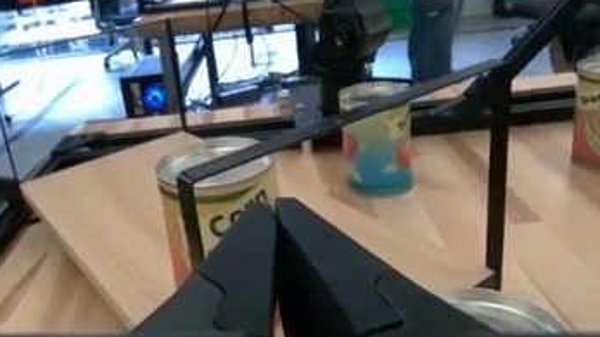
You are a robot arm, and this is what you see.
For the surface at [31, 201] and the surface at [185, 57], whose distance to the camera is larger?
surface at [185, 57]

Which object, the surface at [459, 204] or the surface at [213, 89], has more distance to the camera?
surface at [213, 89]

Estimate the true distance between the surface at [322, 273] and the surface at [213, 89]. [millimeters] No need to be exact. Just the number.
2830

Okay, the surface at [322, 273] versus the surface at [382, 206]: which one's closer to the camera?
surface at [322, 273]

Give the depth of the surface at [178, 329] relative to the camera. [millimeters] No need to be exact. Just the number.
59

